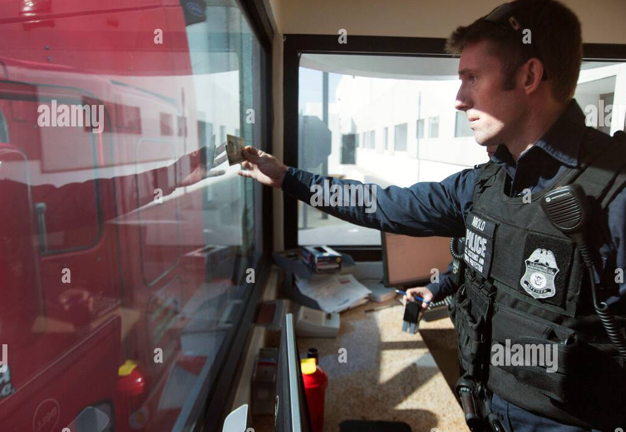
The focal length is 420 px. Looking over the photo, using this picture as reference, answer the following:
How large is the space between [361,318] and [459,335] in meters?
0.93

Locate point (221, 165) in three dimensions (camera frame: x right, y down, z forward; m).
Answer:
(-0.29, -0.16, 1.36)

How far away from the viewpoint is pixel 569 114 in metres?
0.88

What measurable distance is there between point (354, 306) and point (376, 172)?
91cm

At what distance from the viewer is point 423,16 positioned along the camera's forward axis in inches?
91.7

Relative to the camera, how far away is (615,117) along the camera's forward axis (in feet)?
8.66

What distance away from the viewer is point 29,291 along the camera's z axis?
48 centimetres

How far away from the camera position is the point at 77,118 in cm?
56

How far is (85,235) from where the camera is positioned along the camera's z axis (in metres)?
0.60

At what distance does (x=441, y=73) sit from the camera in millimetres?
2428

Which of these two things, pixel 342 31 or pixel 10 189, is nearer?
pixel 10 189

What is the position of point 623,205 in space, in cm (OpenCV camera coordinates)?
(52, -2, 67)

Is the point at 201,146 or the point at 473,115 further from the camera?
the point at 201,146

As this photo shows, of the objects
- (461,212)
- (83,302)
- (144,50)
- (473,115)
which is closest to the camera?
(83,302)

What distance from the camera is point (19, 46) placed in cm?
46

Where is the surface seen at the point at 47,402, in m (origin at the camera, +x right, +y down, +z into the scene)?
(-0.31, 0.22, 0.52)

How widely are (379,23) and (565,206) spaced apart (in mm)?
1930

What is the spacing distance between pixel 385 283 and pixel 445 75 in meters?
1.28

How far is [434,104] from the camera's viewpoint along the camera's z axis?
2.48 m

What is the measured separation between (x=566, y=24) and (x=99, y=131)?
0.96 metres

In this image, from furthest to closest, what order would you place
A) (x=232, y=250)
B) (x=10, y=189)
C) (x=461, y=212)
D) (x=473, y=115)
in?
1. (x=232, y=250)
2. (x=461, y=212)
3. (x=473, y=115)
4. (x=10, y=189)

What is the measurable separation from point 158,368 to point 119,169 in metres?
0.46

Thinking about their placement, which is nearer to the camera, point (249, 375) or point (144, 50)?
point (144, 50)
